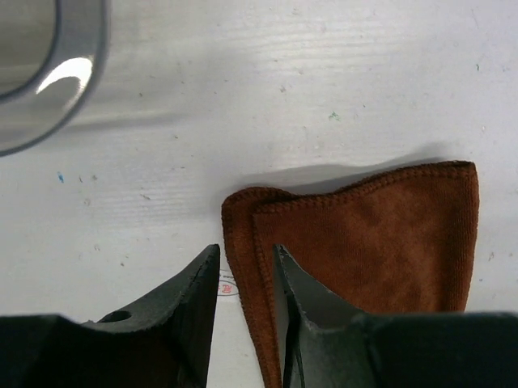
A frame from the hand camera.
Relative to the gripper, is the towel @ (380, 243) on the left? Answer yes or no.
No.
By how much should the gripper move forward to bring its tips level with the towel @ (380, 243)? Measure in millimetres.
Approximately 27 millimetres.
